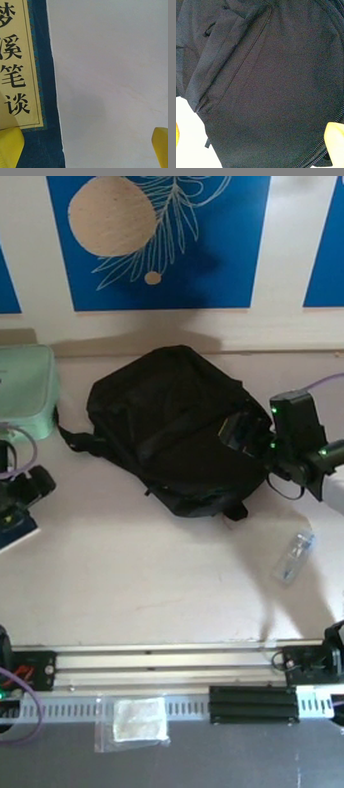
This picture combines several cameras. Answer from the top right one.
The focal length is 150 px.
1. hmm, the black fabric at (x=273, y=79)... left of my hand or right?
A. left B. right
B. right
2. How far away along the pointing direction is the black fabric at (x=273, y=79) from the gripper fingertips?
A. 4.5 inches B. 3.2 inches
A. 4.5 inches
